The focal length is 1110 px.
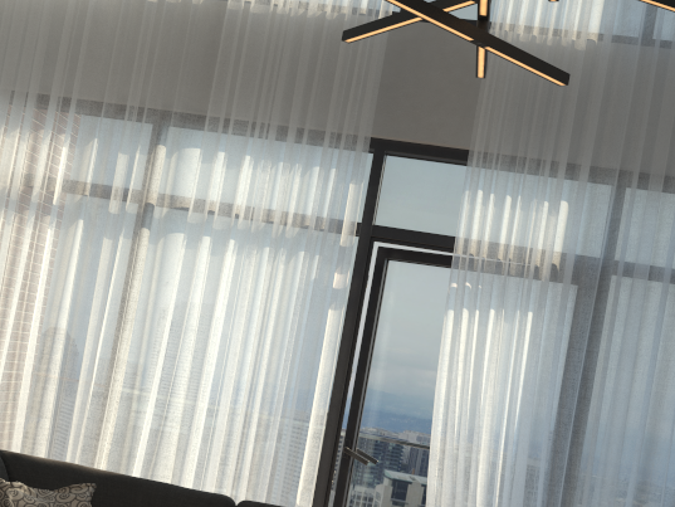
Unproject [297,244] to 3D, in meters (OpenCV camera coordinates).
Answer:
(-0.20, -0.04, 5.62)

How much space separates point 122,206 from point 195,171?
425 millimetres

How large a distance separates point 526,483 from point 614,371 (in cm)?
67

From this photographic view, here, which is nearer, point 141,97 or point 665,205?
point 665,205

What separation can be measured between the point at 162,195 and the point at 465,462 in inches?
78.4

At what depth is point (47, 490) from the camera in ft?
12.3

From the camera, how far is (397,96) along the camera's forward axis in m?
5.73

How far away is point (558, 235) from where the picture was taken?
550cm

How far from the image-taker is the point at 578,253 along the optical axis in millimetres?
5455

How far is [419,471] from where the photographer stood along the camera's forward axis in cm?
572

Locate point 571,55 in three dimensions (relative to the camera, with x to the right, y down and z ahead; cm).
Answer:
(112, -95, 558)

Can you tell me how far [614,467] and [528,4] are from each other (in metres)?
2.23

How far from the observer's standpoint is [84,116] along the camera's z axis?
571 cm

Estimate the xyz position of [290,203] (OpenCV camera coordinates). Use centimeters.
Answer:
(-23, -25, 556)

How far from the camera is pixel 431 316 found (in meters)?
5.83

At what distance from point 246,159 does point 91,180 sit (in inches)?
31.8

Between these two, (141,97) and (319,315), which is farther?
(141,97)

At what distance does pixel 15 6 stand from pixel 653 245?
11.3 ft

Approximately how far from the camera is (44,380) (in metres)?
5.68

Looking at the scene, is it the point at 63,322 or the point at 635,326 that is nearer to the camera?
the point at 635,326

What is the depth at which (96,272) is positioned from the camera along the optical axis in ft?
18.8
